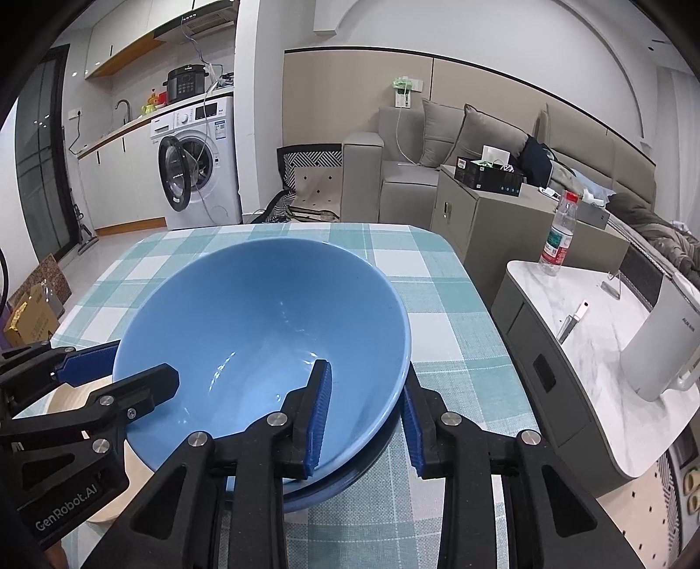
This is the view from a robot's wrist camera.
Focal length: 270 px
- Work out how far the white marble side table at [586, 324] is from the spot at [379, 106].
[a] 0.41 m
[b] 0.86 m
[c] 1.80 m
[d] 3.79 m
- c
- Judging from the image, how far is the spot at [404, 158] from the spot at [246, 299]?
[a] 2.63 m
[b] 0.77 m
[c] 1.16 m
[d] 1.75 m
- d
- How far apart are the spot at [170, 217] and the spot at [171, 210] in real space, point to point?
[a] 0.03 m
[b] 0.01 m
[c] 0.06 m
- c
- Could you check if the white marble side table at [586, 324] is closer to the camera than 0.9 m?
[a] Yes
[b] No
- a
- how far the spot at [430, 179] from the spot at [247, 273]
[a] 3.24 m
[b] 5.14 m
[c] 2.04 m
[d] 1.28 m
- d
- So how far away from us is the spot at [404, 158] in this picture?
[a] 3.69 m
[b] 2.43 m
[c] 1.60 m
- c
- Out of the spot at [170, 217] and the spot at [247, 273], which one is the farther away?
[a] the spot at [170, 217]
[b] the spot at [247, 273]
- a
